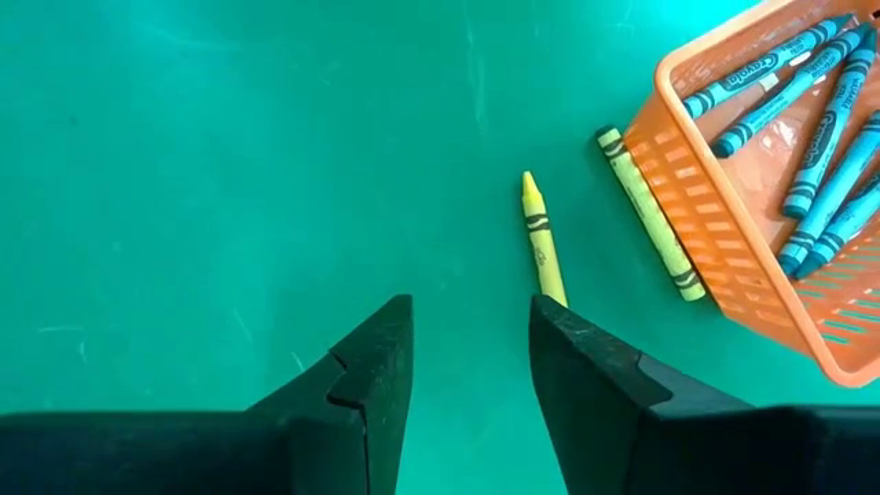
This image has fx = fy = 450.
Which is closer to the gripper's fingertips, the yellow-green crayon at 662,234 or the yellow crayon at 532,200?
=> The yellow crayon
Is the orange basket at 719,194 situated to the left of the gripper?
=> No
